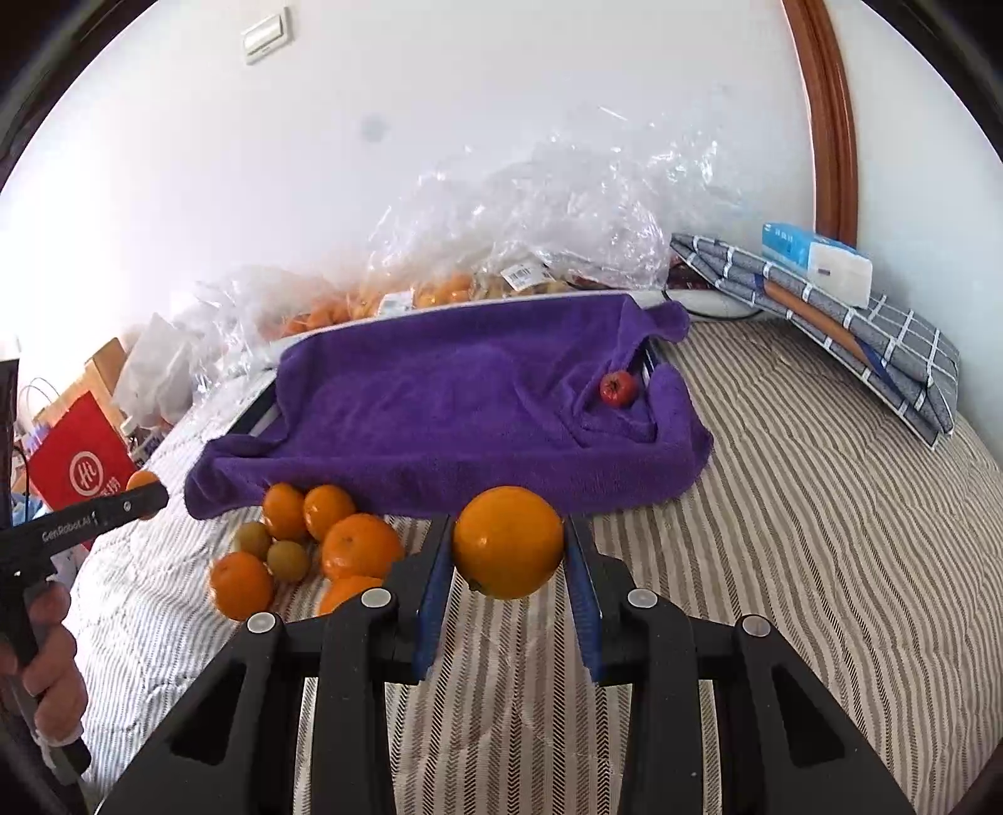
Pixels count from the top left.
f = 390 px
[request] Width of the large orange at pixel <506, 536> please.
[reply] 3.2cm
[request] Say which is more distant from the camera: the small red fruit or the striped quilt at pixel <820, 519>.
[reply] the small red fruit
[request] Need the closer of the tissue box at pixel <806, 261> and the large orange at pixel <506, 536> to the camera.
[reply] the large orange
